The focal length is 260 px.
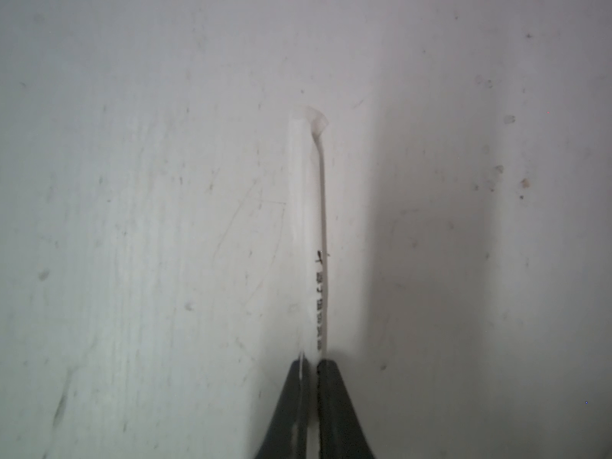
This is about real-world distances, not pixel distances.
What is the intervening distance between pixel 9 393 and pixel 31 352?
0.01 meters

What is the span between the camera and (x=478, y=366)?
0.11 metres

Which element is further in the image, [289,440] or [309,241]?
[309,241]

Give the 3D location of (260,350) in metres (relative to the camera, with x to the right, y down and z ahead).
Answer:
(-0.017, 0.042, 0.095)

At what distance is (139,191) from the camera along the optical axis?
3.47 inches

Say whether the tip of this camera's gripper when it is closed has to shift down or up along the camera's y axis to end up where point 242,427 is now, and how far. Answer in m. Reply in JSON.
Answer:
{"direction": "down", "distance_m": 0.017}

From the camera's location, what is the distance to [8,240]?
8.3 cm

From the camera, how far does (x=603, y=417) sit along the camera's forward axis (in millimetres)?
120

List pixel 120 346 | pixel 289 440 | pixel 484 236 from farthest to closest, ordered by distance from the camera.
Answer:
pixel 484 236
pixel 120 346
pixel 289 440

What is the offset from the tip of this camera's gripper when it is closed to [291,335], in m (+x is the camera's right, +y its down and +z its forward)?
(-0.007, -0.013, 0.002)

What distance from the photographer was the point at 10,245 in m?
0.08

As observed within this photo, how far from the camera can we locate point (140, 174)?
8.8 cm

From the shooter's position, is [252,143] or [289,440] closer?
[289,440]

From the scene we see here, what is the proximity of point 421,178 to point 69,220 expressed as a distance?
127mm

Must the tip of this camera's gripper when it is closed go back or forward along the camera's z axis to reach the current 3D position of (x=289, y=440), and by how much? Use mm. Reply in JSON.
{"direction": "back", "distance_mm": 33}

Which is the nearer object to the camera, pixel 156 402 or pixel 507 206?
pixel 156 402

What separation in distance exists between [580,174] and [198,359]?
0.18 meters

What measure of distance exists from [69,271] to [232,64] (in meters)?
0.09

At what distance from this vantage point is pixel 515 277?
0.368 ft

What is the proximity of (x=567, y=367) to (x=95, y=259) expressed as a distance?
199 mm

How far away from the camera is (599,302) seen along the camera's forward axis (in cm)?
11.9

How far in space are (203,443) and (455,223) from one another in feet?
0.41

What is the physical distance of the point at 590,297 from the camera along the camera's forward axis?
4.66 inches

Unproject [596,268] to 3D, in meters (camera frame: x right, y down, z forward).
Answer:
(0.137, 0.017, 0.119)

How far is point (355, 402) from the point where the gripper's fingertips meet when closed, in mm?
23

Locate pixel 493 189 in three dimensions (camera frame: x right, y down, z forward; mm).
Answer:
(81, -16, 110)

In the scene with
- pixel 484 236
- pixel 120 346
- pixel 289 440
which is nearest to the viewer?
pixel 289 440
